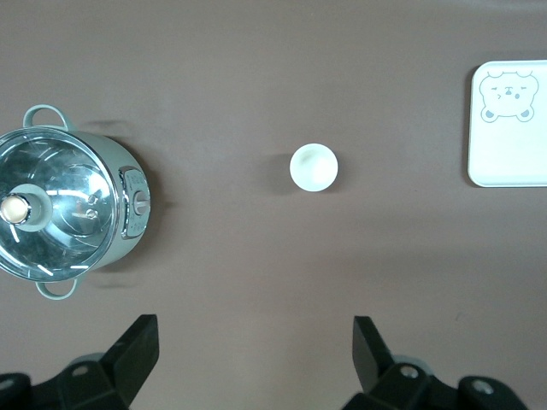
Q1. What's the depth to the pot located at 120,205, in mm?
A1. Estimated at 510 mm.

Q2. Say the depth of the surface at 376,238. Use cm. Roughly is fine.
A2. Around 62 cm.

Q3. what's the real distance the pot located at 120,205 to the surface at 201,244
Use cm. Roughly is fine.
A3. Estimated: 18 cm.

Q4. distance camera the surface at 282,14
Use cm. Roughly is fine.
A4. Maybe 59 cm.

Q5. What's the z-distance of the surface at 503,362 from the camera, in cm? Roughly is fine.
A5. Around 64 cm.

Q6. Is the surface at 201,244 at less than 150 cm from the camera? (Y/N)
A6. Y

